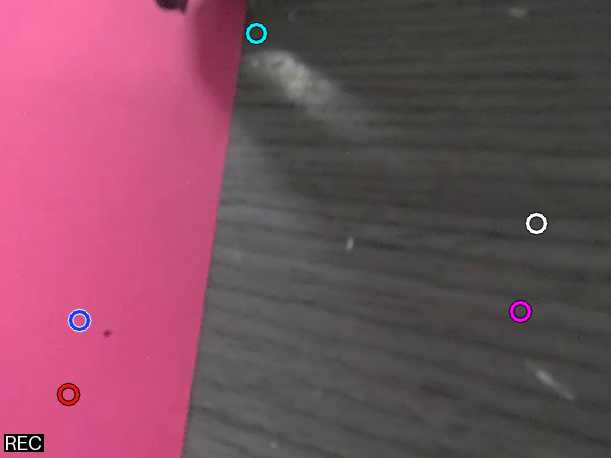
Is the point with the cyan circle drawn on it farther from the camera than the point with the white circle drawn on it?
Yes.

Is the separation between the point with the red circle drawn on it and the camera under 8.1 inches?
Yes.

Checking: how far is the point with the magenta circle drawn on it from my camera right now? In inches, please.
Around 2.7 inches.

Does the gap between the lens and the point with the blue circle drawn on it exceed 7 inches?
No.

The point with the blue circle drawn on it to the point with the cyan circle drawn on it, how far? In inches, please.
Around 2.3 inches.

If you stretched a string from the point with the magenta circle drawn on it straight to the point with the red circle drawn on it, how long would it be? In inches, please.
Around 2.8 inches.

